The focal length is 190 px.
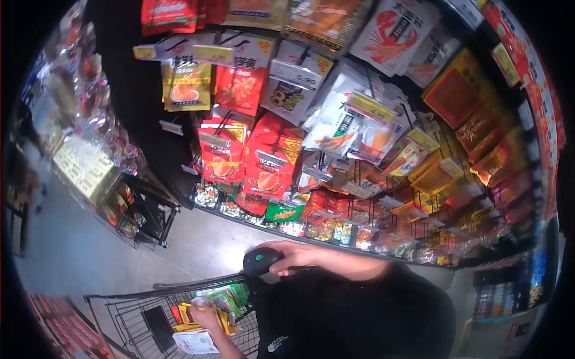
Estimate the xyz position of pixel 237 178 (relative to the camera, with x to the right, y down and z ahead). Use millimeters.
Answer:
(-210, -47, 748)

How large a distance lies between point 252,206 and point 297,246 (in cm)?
64.0

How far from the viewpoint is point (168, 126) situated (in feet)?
1.617

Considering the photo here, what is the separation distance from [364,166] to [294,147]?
30.3 centimetres

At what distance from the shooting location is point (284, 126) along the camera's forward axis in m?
0.630

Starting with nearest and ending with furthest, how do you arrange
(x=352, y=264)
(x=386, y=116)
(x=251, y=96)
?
1. (x=386, y=116)
2. (x=352, y=264)
3. (x=251, y=96)

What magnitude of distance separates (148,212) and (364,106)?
1.542 metres

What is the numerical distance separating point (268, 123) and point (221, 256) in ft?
3.475

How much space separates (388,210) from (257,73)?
1131 mm

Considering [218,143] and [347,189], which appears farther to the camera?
[347,189]

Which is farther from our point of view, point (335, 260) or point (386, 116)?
point (335, 260)

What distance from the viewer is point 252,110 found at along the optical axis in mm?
546

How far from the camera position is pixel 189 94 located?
0.454 m

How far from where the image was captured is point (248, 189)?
749 mm

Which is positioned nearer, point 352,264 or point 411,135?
point 411,135

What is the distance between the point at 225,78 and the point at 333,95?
31.7cm

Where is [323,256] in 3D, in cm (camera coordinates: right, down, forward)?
(8.2, 15.3, 40.1)

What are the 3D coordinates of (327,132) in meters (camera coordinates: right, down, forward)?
(0.104, -0.155, 0.472)

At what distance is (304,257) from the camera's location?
1.285ft

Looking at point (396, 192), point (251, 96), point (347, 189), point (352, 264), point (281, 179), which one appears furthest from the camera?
point (396, 192)

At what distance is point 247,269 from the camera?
40.2 centimetres

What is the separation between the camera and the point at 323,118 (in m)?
0.458

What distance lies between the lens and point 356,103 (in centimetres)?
31.4
